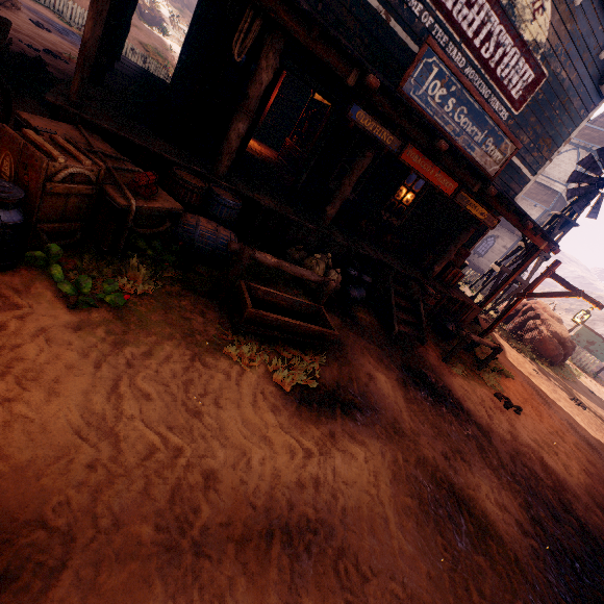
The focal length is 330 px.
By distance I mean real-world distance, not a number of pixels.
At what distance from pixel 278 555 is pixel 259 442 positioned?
3.20 ft

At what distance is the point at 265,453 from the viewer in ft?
10.5

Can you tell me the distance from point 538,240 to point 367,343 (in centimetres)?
685

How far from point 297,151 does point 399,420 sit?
977 cm

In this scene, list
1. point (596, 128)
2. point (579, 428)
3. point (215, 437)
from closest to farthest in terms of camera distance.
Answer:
point (215, 437) → point (579, 428) → point (596, 128)

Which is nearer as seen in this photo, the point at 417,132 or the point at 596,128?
the point at 417,132

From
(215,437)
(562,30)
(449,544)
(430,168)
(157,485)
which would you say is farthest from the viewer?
(562,30)

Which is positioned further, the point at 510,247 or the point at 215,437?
the point at 510,247

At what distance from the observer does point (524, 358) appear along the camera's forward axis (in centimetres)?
1380

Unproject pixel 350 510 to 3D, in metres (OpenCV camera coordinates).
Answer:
(0.47, 2.04, 3.20)

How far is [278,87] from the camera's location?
1362 centimetres

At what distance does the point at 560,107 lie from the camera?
31.6 ft

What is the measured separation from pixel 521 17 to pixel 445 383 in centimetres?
854

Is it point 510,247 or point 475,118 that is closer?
point 475,118

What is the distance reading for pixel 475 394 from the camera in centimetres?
753

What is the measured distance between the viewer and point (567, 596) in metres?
3.91

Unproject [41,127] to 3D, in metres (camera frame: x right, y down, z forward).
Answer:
(-3.20, -2.13, 4.15)

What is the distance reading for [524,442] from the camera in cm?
686

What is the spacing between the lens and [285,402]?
3.93m

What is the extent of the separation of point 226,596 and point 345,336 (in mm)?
4477

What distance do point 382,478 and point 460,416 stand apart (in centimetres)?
323

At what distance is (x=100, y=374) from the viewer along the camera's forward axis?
2.92 metres

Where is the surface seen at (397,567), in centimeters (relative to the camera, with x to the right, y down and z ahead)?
(87, 243, 298)
